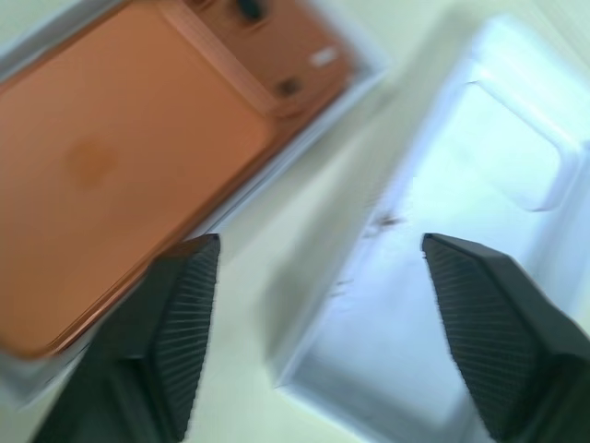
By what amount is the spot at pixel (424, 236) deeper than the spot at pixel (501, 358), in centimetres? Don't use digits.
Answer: Four centimetres
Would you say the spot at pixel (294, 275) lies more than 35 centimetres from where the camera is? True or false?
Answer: False
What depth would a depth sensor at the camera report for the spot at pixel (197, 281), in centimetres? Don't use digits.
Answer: Eight centimetres
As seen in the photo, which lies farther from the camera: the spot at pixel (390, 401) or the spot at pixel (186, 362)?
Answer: The spot at pixel (390, 401)
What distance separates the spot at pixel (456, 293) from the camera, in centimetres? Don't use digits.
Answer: Eight centimetres
